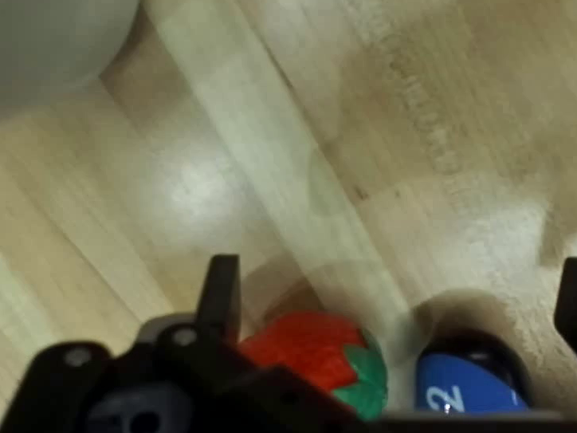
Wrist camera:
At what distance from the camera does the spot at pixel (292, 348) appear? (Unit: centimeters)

That's 17.4 cm.

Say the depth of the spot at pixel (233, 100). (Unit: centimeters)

The camera is 18.0 cm from the spot at pixel (233, 100).

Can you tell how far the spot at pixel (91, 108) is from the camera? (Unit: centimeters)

Depth: 19.3 cm.

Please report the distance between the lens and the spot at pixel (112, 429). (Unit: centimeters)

Approximately 11.0 cm.

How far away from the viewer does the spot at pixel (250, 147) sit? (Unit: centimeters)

18.5 cm.

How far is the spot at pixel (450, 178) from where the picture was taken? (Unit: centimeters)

17.3 cm from the camera.

